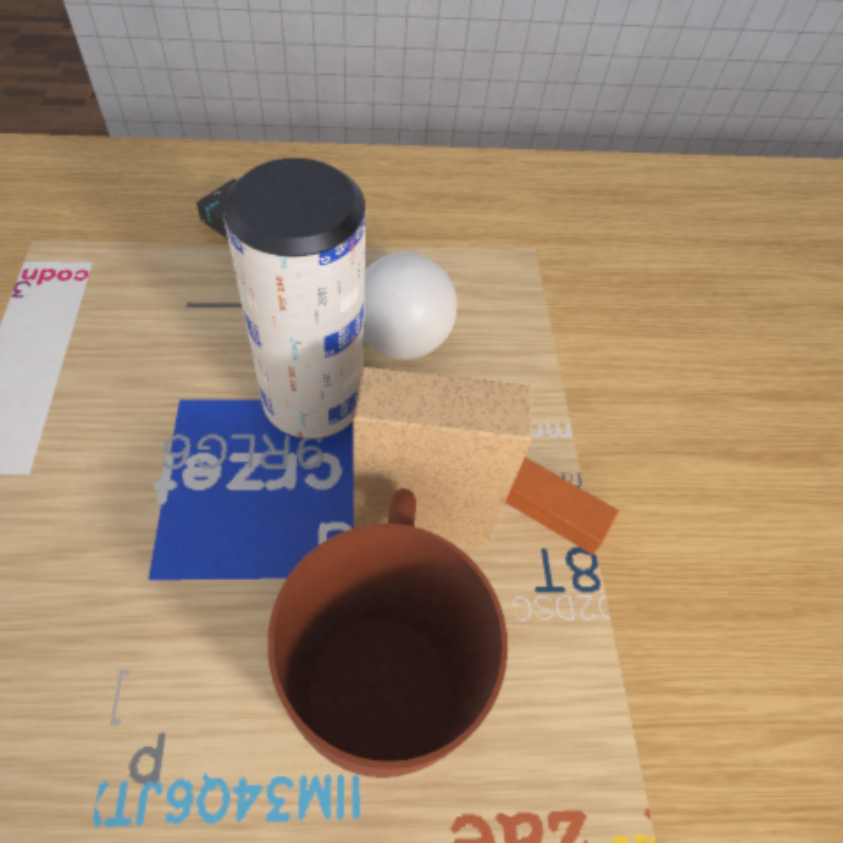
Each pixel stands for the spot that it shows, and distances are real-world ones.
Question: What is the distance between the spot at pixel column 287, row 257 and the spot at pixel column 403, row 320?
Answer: 4.2 inches

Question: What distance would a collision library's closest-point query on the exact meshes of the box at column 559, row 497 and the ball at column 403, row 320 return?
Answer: 2.8 inches

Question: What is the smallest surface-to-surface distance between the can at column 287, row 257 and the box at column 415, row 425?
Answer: 1.3 inches

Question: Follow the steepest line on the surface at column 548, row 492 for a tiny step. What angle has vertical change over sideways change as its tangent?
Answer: 0°

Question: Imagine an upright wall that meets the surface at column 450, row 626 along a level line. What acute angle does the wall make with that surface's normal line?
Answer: 85°

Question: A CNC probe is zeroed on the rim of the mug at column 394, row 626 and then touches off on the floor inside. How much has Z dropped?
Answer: 3.4 inches

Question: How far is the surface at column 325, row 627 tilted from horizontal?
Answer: 83°

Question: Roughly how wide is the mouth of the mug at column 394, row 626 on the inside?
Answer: 2.8 inches

